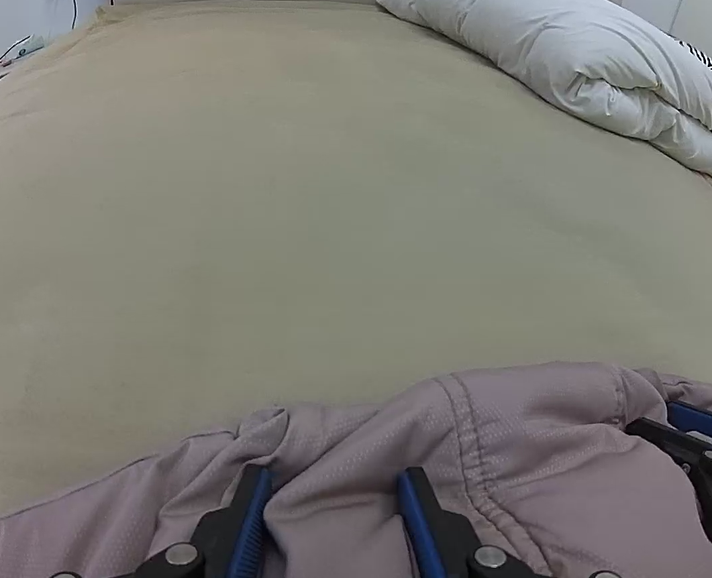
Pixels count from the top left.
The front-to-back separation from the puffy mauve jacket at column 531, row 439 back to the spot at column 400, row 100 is 29.0 centimetres.
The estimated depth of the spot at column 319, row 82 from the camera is 41.6 centimetres.
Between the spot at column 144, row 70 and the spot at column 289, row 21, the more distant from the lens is the spot at column 289, row 21.
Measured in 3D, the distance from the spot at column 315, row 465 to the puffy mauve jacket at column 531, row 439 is 7.2 centimetres.
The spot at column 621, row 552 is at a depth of 9.0 centimetres.
